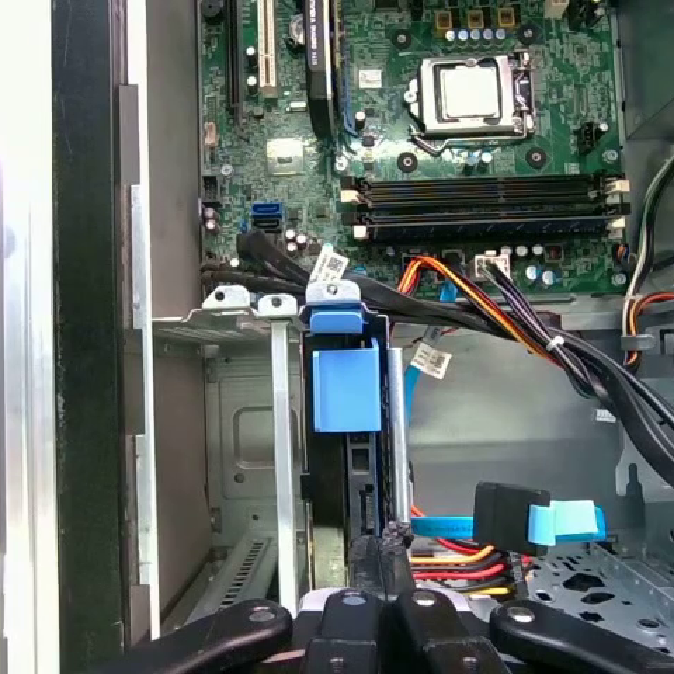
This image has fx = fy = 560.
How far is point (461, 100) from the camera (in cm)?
31.8
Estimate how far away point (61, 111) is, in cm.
16.3
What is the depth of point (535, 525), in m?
0.116
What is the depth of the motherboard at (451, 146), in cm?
32.6
